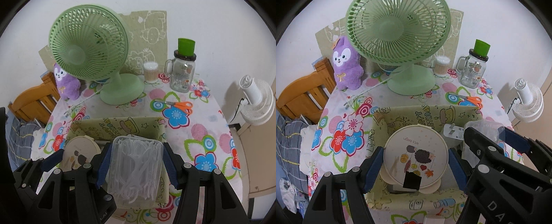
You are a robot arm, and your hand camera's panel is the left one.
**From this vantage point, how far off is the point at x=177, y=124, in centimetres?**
28.2 cm

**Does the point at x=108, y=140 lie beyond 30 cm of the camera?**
no

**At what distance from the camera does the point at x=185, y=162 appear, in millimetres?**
221 mm

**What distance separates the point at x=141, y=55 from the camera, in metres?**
0.381 m

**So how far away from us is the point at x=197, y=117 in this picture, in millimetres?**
286 mm

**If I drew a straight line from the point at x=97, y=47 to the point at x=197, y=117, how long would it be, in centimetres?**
31.8 cm

